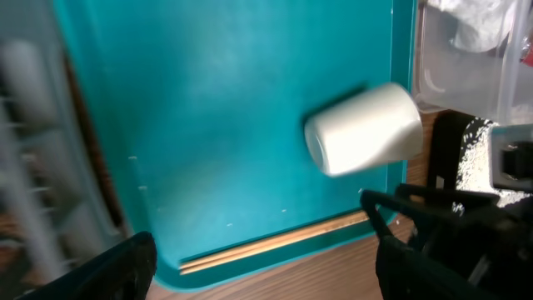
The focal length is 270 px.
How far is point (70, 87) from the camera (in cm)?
19.6
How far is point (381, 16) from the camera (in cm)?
27.1
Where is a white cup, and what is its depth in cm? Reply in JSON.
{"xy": [363, 134], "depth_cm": 24.7}
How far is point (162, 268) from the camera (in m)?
0.28
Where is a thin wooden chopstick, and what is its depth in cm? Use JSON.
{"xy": [293, 237], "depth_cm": 31.8}
